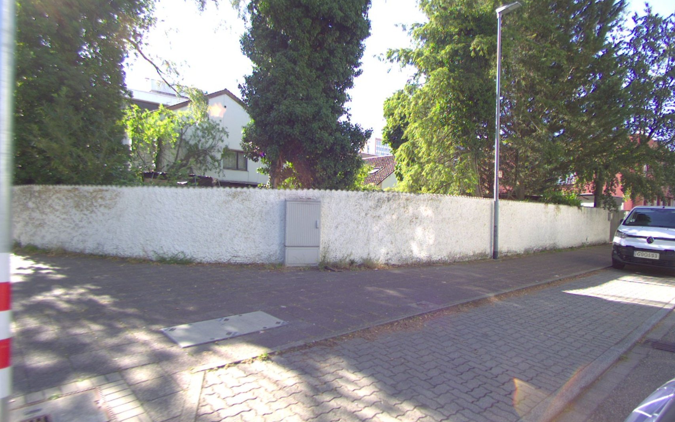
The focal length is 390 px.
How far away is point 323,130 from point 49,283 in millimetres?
5653

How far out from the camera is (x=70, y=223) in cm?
902

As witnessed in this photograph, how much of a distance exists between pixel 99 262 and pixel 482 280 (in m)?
7.66

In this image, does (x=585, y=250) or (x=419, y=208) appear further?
(x=585, y=250)

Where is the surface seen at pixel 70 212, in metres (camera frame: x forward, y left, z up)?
(9.00, 6.16, -0.03)

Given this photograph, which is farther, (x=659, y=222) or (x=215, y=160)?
(x=215, y=160)

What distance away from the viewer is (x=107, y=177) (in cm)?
1007

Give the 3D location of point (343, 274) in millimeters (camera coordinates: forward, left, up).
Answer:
(7671, -111, -1183)

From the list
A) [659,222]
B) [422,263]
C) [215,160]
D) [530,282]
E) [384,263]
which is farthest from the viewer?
[215,160]

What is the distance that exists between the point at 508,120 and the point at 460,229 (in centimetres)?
938

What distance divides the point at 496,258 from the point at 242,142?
307 inches

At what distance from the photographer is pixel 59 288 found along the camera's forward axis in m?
5.70

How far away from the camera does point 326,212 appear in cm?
886

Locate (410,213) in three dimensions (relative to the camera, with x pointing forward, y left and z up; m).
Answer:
(9.64, -1.79, -0.06)

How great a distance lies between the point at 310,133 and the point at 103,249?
17.2ft

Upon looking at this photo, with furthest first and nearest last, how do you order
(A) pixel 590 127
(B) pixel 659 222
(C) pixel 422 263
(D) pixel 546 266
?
1. (A) pixel 590 127
2. (B) pixel 659 222
3. (D) pixel 546 266
4. (C) pixel 422 263

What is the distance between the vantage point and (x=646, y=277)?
9892mm

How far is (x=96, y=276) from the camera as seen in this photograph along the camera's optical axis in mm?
6611

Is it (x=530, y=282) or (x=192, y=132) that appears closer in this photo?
(x=530, y=282)

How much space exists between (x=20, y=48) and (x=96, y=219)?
853 centimetres

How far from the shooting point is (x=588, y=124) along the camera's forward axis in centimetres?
1482

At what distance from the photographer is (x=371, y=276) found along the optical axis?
298 inches

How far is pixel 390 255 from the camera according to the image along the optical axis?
9.39 meters
